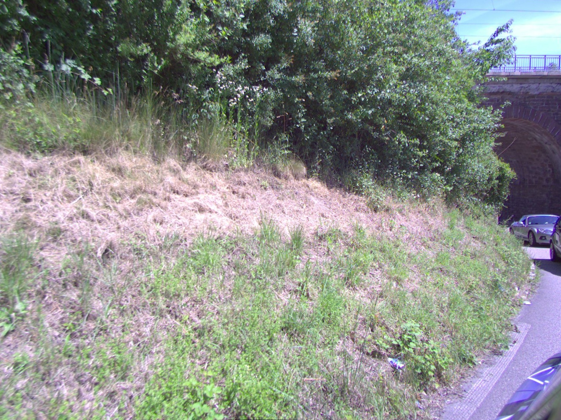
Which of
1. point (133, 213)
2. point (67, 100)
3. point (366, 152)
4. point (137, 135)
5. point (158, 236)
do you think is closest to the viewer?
point (158, 236)

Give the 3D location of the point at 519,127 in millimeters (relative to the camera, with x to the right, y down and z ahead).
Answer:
(16669, -5585, 25386)

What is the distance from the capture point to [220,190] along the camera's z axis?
4.08 m

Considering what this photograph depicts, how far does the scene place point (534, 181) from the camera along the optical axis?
27.8 meters

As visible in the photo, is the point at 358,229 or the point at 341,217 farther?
the point at 341,217

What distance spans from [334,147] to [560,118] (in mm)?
23781

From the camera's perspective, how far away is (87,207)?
8.88 ft

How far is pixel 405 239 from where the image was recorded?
5629 mm

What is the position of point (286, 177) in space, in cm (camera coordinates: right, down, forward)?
(8, -48, 542)

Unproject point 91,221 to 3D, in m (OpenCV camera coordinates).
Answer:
(-1.49, 0.09, 2.65)

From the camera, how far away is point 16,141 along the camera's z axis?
297 cm

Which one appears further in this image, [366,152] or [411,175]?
[411,175]

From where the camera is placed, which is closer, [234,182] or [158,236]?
[158,236]

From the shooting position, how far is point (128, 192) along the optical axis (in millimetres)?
3157

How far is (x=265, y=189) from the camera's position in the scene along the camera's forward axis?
4.75 meters

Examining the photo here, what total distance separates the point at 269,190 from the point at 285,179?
72 centimetres

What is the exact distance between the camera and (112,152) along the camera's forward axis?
3570 mm

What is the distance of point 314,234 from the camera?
4158mm

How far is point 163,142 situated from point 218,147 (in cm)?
67

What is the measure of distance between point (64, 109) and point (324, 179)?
13.5ft

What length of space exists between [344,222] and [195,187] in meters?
2.24

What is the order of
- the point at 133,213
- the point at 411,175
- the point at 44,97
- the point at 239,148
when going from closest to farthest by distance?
the point at 133,213, the point at 44,97, the point at 239,148, the point at 411,175

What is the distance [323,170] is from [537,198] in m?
27.9
